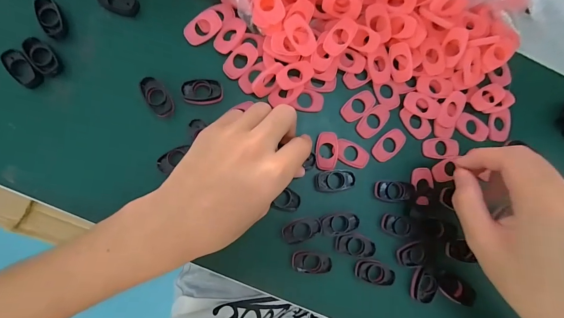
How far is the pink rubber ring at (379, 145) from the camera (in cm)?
26.3
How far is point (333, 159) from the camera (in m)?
0.252
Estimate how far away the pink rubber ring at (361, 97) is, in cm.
26.1
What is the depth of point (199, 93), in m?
0.241
